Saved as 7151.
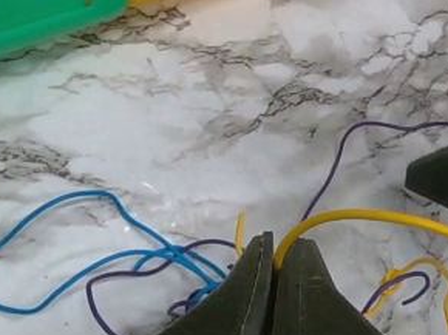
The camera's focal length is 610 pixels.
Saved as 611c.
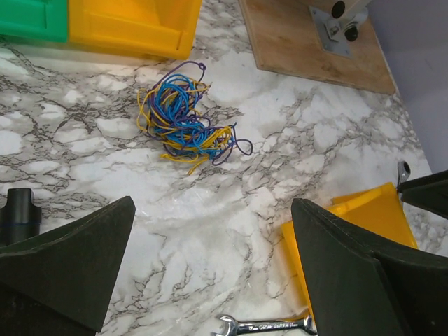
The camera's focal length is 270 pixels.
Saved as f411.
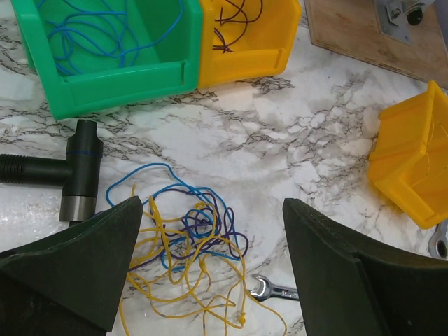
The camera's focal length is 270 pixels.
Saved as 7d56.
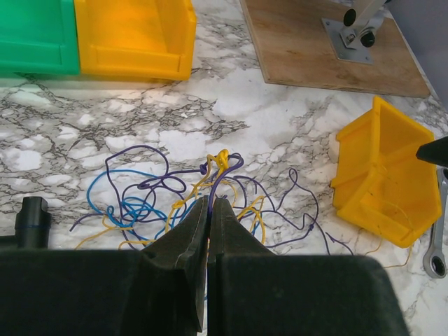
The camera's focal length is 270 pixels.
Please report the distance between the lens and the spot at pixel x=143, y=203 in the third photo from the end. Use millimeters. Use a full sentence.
The spot at pixel x=143, y=203 in the third photo from the end appears at a camera distance of 262 mm.
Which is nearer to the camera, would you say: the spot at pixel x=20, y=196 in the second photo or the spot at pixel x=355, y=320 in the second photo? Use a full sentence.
From the camera's viewpoint, the closer of the spot at pixel x=20, y=196 in the second photo and the spot at pixel x=355, y=320 in the second photo is the spot at pixel x=355, y=320 in the second photo.
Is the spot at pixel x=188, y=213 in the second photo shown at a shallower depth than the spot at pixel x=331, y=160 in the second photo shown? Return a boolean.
True
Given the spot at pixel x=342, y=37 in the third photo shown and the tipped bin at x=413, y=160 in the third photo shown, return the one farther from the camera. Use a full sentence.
For the spot at pixel x=342, y=37 in the third photo shown versus the tipped bin at x=413, y=160 in the third photo shown, the deeper object is the spot at pixel x=342, y=37 in the third photo shown.
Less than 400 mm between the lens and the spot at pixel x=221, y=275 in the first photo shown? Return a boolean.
True
